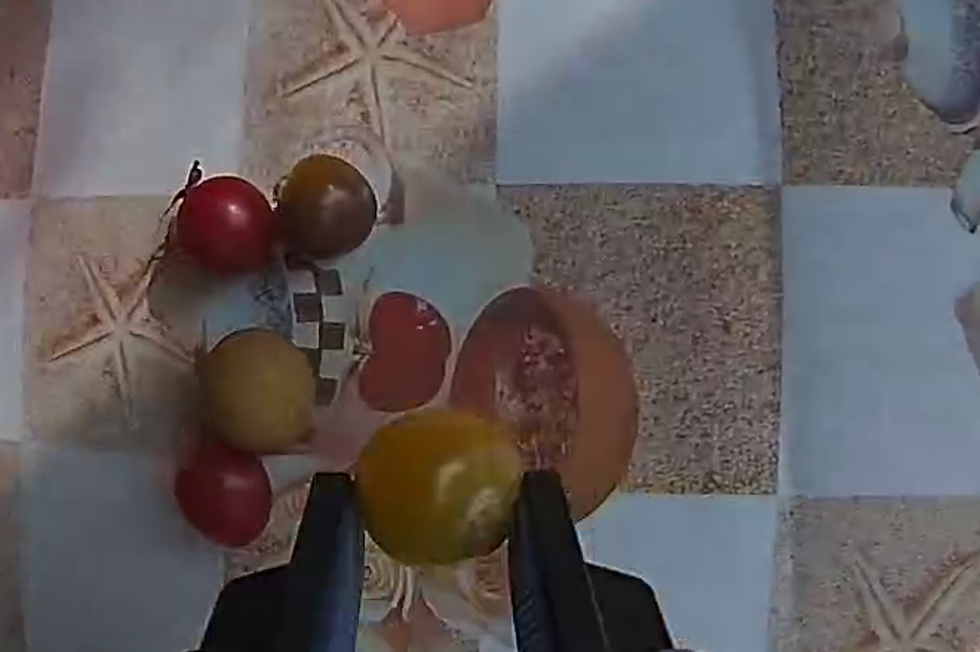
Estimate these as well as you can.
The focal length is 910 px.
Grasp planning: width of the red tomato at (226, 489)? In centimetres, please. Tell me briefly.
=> It's about 2.2 centimeters across.
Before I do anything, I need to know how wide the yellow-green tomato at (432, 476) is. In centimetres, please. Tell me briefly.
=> I'd put it at 2.1 centimeters.
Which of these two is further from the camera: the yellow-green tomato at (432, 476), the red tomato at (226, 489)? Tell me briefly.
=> the red tomato
